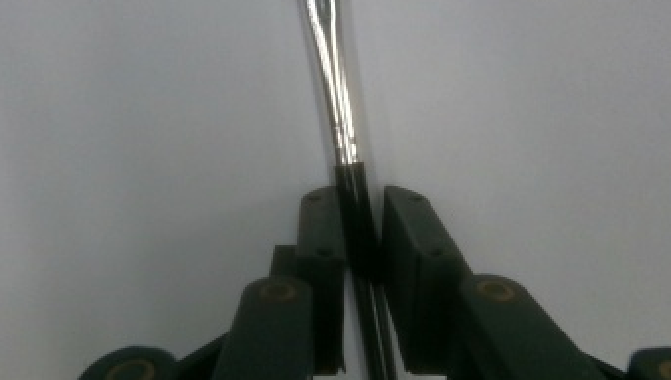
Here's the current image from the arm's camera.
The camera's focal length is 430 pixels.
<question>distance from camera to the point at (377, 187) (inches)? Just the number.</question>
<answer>3.9</answer>
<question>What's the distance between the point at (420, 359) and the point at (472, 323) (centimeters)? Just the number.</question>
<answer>1.8</answer>
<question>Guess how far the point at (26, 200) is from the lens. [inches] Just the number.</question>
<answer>4.3</answer>
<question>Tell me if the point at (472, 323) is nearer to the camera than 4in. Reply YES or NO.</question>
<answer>YES</answer>
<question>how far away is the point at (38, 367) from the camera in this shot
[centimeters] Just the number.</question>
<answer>11.6</answer>
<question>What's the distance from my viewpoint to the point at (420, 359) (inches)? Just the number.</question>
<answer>3.0</answer>
